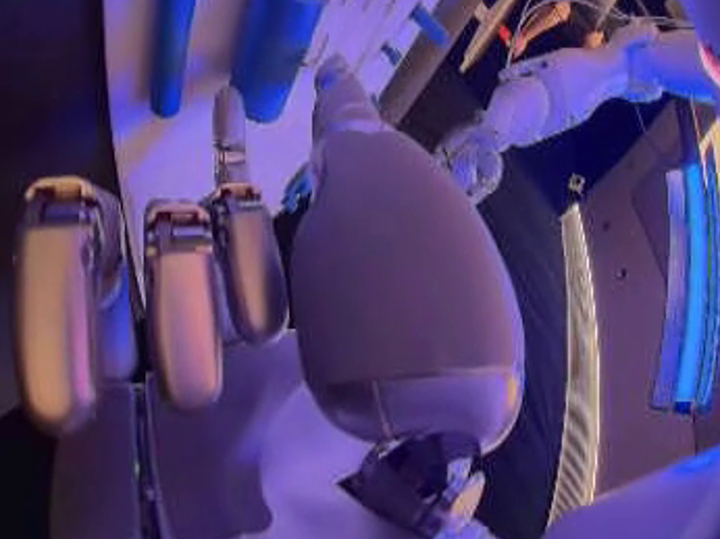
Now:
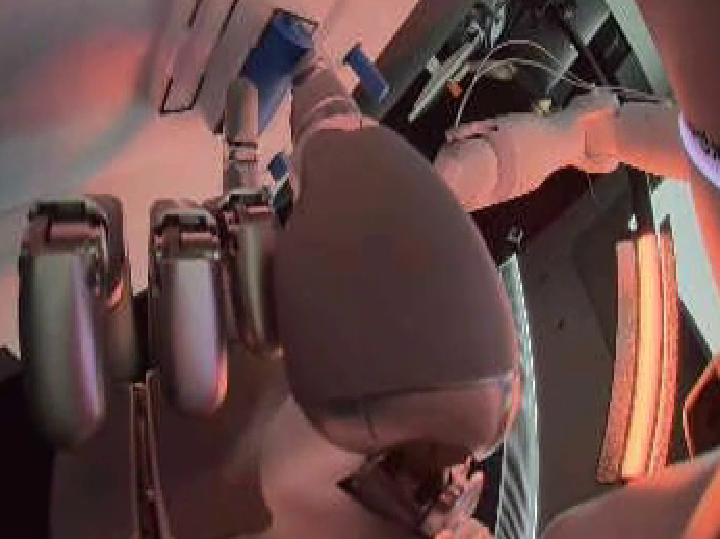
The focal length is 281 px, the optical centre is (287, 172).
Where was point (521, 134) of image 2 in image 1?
[568, 69]
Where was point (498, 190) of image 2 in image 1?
[550, 124]
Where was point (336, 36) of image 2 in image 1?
out of view
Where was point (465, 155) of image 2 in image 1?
[518, 92]
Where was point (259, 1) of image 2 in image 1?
out of view
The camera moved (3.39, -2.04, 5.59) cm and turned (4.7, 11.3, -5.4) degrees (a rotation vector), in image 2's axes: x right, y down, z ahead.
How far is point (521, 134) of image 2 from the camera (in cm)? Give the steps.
In image 1: (568, 69)
Lens distortion: too large to triangulate
Depth by eye ≈ 36.2 cm
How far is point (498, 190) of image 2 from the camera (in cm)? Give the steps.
In image 1: (550, 124)
Lens distortion: too large to triangulate
Depth by eye ≈ 37.1 cm
